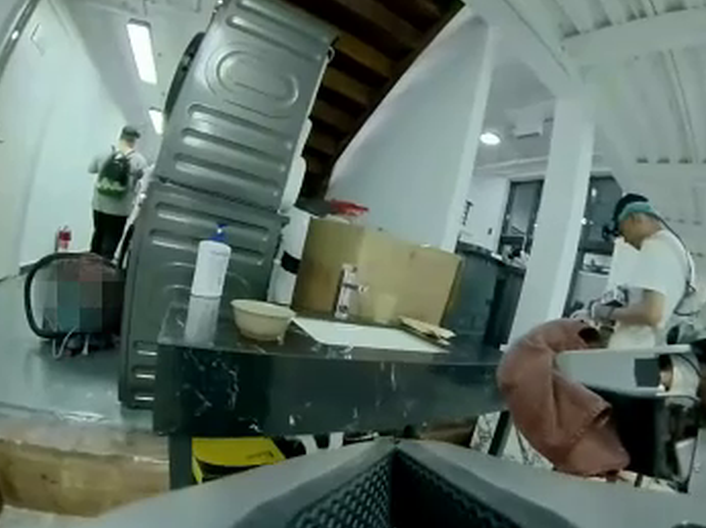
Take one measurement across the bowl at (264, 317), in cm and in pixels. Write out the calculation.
Actual size ≈ 10.7 cm
Edge pixels: (233, 321), (294, 321)
Apparent size = 294 − 233 = 61 px
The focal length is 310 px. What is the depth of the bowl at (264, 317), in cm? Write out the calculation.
Depth = focal length × actual size ÷ apparent size = 310 × 10.7 ÷ 61 = 54.4 cm
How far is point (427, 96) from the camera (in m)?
1.895
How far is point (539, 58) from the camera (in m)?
1.644
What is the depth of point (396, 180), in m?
2.015
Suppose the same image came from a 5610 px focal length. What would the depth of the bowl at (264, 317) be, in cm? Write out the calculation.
Depth = focal length × actual size ÷ apparent size = 5610 × 10.7 ÷ 61 = 984.0 cm
